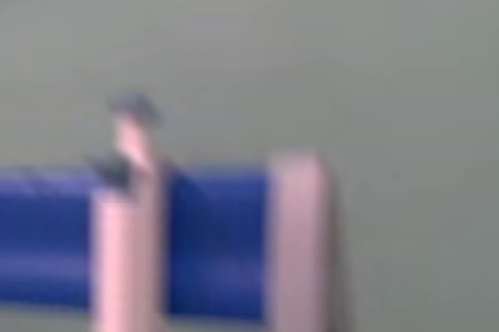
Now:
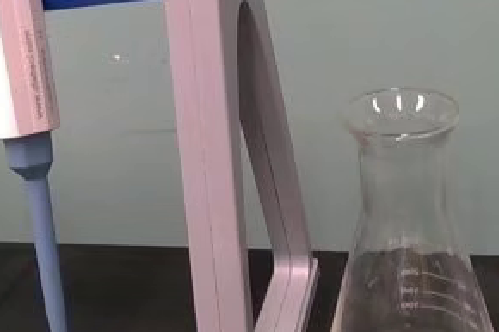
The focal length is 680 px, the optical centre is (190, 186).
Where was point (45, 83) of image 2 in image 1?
out of view
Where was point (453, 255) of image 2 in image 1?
out of view
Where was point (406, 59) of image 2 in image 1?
out of view
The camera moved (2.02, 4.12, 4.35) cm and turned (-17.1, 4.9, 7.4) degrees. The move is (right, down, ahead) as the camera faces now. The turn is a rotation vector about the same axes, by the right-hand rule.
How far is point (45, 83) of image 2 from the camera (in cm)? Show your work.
Match in image 1: out of view, so can't triangulate
Depth ≈ 25.9 cm
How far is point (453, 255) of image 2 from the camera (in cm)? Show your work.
Match in image 1: out of view, so can't triangulate
Depth ≈ 26.8 cm
